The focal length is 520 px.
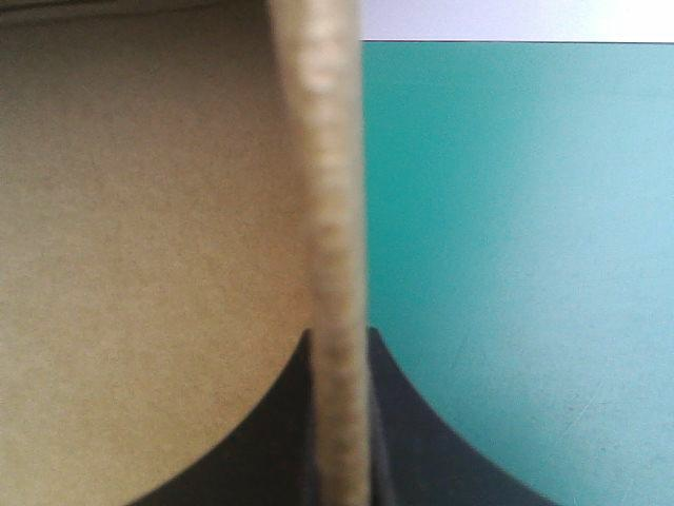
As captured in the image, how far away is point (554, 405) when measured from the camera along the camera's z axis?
34.3cm

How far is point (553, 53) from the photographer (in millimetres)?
469

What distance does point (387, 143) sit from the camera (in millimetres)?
496

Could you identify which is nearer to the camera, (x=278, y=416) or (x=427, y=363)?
(x=278, y=416)

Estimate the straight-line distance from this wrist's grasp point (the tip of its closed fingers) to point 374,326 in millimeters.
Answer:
301

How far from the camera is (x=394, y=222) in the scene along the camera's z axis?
0.453 meters

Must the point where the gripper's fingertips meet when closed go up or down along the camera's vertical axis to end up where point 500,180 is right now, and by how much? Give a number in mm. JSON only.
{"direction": "up", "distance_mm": 72}

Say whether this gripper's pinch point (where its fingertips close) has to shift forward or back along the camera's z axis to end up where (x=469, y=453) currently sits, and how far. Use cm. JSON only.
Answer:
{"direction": "back", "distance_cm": 5.0}

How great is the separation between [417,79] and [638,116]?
199 millimetres

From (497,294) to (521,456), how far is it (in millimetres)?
110

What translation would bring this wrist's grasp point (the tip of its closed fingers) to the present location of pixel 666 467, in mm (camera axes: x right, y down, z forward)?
(191, 107, 183)

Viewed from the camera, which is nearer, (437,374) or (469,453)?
(469,453)

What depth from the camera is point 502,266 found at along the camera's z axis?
0.397m

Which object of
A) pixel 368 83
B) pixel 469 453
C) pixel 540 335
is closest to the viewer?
pixel 469 453

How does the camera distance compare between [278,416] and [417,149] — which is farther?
[417,149]

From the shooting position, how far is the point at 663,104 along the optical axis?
1.327 feet

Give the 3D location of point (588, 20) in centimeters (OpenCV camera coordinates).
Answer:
(22.5, -18.5, 46.9)

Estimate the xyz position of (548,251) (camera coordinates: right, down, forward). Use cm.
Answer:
(15.8, 1.7, 38.9)

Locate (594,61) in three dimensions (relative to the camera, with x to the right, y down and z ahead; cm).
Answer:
(22.0, -14.2, 44.8)

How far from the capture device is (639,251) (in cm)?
36.4

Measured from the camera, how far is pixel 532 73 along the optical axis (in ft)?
1.534

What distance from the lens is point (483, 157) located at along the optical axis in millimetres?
447

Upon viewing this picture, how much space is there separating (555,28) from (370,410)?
48.7 cm

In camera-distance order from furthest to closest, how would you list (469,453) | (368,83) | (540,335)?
(368,83) > (540,335) > (469,453)

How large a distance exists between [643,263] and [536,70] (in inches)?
7.86

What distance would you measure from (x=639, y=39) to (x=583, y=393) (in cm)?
29.9
